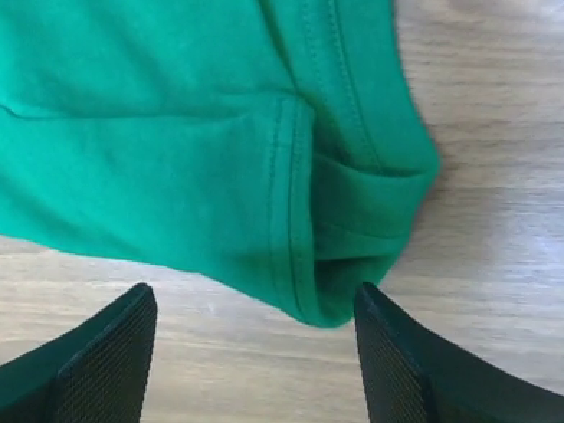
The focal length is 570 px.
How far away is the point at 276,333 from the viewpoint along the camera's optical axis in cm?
21.7

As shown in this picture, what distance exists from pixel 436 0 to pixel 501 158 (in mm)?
51

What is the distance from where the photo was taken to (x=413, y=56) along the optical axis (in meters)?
0.17

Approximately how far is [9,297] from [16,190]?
0.07 m

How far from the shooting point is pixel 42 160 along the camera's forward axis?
203 millimetres

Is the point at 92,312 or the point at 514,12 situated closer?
the point at 514,12

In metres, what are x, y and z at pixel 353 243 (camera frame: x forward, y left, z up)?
(0.181, -0.022, -0.010)

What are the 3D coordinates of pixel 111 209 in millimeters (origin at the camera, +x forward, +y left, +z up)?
(193, 58, 1)

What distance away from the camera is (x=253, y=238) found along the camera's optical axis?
169 millimetres

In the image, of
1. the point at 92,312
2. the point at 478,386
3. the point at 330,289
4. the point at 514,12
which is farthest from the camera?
the point at 92,312

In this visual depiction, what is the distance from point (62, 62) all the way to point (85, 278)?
3.60 inches

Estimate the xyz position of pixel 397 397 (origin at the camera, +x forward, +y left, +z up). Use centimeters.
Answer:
(9.7, -2.0, -3.2)

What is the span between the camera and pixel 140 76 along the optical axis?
19.1cm

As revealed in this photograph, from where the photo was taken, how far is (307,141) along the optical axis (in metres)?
0.17

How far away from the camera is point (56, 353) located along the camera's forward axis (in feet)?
0.32

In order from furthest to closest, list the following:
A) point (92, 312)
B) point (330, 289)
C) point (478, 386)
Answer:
point (92, 312), point (330, 289), point (478, 386)

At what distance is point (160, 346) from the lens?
0.779 ft

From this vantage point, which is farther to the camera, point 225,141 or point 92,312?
point 92,312

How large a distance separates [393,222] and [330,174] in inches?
0.97

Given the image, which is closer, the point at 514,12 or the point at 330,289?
the point at 514,12

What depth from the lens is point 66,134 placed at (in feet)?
0.64

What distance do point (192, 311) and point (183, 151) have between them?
7.6 centimetres

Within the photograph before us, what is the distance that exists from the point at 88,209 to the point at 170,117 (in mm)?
46
